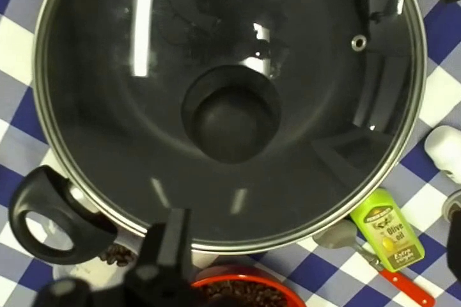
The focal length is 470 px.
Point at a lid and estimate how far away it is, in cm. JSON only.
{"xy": [231, 51], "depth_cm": 38.6}
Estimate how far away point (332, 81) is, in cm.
39.0
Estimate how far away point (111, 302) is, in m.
0.11
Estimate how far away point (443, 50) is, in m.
0.40
